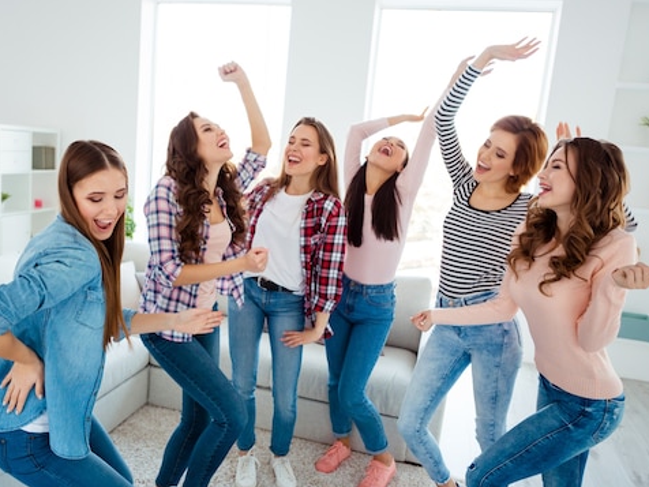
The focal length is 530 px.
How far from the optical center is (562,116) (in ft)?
13.6

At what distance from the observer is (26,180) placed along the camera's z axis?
16.4 feet

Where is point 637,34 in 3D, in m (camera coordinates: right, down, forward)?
(2.26, -1.51, 4.05)

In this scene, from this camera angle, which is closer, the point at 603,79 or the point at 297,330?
the point at 297,330

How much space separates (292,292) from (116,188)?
0.91 meters

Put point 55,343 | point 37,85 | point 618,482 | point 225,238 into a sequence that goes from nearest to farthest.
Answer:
point 55,343 < point 225,238 < point 618,482 < point 37,85

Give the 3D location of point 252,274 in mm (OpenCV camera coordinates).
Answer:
(-280, 122, 2058)

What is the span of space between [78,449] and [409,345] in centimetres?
218

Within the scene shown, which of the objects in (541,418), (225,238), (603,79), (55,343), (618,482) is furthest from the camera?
(603,79)

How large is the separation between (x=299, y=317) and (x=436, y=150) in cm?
297

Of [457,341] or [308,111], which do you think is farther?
[308,111]

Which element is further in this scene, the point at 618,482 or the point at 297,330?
the point at 618,482

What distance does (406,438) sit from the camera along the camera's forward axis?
202 cm

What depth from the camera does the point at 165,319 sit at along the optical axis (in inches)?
60.1

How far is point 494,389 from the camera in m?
1.86

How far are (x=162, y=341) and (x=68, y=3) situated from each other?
14.6ft

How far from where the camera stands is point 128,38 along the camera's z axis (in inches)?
187

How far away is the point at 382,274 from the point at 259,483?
1044 millimetres

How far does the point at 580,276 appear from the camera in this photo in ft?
4.79

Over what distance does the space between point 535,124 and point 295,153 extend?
2.76 feet

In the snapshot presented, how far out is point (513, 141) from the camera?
6.08 ft

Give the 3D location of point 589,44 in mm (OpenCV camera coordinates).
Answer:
(1917, -1444, 4034)

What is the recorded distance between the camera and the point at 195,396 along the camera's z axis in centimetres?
169
